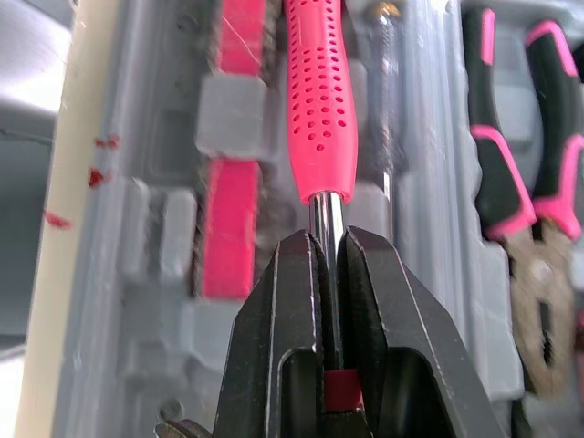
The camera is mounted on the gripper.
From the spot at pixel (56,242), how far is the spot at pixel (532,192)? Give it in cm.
~18.2 centimetres
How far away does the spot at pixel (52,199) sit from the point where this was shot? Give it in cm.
~12.7 centimetres
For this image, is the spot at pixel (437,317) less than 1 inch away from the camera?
no
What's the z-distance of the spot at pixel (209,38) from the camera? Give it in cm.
~13.4 centimetres
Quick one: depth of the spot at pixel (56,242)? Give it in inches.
~4.9 inches
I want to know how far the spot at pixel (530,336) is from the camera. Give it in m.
~0.125 metres
